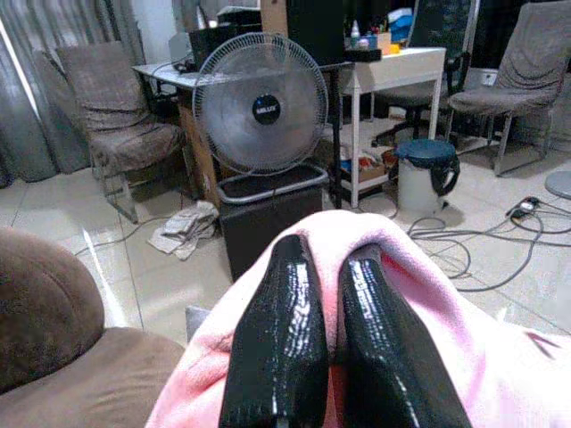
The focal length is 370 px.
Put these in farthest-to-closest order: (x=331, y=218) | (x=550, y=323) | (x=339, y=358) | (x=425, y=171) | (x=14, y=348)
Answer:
(x=425, y=171) > (x=550, y=323) > (x=14, y=348) > (x=331, y=218) > (x=339, y=358)

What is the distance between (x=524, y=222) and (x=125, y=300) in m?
1.608

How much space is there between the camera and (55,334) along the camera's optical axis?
609mm

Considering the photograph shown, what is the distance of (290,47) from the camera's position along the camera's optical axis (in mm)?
1176

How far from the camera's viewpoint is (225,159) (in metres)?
1.239

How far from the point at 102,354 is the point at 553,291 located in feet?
4.232

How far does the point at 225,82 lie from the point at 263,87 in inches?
4.81

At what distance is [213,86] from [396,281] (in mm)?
1151

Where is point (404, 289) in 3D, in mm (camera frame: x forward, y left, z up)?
(105, -34, -22)

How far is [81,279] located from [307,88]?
34.98 inches

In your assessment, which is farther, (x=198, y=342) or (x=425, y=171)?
(x=425, y=171)

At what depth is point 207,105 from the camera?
3.783 feet

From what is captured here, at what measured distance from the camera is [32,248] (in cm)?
60.8

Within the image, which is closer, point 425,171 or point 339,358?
point 339,358

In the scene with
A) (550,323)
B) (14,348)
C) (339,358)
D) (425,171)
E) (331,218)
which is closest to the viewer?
(339,358)

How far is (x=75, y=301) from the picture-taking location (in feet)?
2.081

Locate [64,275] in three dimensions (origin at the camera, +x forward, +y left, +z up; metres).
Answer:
(0.627, 0.385, -0.107)

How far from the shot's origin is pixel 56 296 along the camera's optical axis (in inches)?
23.85

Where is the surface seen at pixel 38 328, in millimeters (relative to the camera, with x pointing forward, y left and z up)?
(591, 404, -188)

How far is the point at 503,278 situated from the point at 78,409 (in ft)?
4.124

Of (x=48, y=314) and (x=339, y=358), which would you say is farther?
(x=48, y=314)

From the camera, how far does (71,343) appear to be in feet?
2.080

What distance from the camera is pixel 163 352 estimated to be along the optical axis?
649 millimetres
